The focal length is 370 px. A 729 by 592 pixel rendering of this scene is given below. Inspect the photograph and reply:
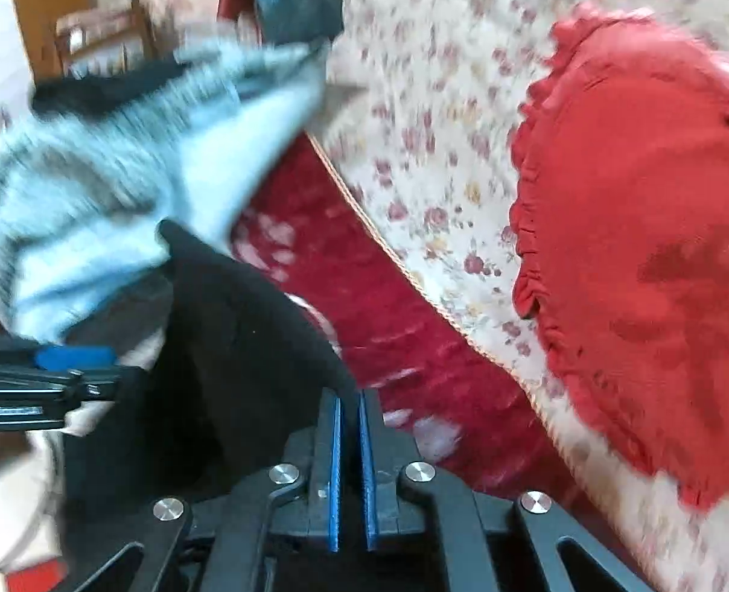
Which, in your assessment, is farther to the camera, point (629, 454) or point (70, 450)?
point (629, 454)

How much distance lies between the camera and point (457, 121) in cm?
40.3

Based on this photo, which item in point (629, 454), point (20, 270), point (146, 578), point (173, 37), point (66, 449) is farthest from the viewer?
point (173, 37)

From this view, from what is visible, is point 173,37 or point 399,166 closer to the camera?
point 399,166

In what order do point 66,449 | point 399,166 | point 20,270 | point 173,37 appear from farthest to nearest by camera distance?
point 173,37 → point 399,166 → point 20,270 → point 66,449

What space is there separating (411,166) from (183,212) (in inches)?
11.14

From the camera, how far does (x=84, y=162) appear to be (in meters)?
0.27

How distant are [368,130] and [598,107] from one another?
32.4cm

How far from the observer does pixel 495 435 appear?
8.18 inches

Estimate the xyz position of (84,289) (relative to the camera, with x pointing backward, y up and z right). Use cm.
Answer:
(-29.4, 0.8, -27.8)

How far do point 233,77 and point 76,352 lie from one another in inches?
14.08

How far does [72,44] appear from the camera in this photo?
73.5 cm

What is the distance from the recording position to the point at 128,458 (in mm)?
188

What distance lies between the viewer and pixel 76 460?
18.0cm

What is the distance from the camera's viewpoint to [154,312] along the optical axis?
292 mm

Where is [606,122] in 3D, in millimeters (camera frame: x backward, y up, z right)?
(-187, 113, 160)

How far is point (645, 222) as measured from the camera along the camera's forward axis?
0.18 metres

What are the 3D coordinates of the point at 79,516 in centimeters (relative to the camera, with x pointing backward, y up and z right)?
(-16.2, -14.9, -19.0)

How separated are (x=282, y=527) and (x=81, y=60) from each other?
1.44 meters

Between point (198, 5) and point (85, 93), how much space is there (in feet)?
3.47

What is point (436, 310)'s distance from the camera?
30.2 cm

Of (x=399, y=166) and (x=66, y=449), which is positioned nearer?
(x=66, y=449)

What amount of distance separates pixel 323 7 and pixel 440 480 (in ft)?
3.17
